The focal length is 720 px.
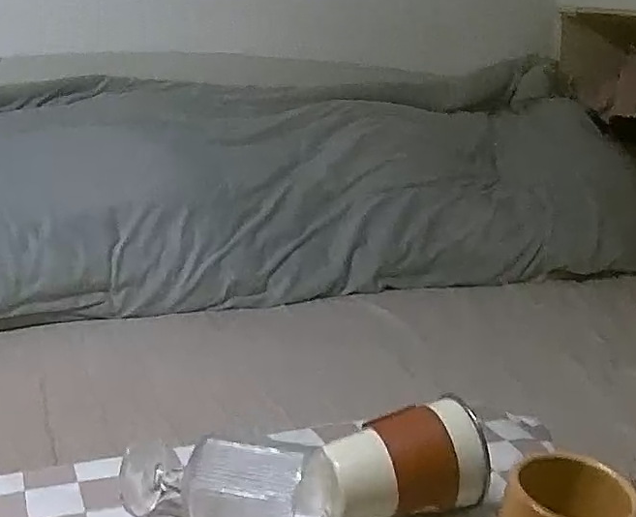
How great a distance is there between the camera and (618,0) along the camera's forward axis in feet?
5.374

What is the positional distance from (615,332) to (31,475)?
0.972 metres

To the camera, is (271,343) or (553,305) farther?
(553,305)

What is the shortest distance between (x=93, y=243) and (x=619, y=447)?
29.93 inches

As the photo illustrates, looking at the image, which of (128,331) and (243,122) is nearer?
(128,331)

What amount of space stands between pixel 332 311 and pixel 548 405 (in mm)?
388

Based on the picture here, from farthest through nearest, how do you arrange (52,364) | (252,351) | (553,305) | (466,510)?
(553,305)
(252,351)
(52,364)
(466,510)

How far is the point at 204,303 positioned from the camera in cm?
109.5

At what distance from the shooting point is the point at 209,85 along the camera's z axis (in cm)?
141.0

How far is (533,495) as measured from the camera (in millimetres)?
335

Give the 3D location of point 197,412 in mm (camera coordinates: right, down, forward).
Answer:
(-131, 169, 770)

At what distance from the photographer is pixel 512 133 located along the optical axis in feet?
5.339

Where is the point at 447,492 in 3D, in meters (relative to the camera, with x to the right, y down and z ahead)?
(0.088, 0.148, 0.451)

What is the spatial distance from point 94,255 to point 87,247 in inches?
0.61

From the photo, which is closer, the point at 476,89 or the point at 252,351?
the point at 252,351

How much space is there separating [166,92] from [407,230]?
0.514 meters

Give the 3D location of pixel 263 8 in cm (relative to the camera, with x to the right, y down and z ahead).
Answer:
(-9.4, -53.9, 147.4)

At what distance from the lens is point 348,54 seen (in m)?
1.580

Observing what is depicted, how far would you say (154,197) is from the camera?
110.6 centimetres

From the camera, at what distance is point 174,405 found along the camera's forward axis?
781 millimetres

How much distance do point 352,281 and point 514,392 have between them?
400 mm

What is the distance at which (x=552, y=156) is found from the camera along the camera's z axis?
155.7 centimetres

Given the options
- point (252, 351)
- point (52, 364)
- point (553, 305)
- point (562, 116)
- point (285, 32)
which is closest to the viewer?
point (52, 364)
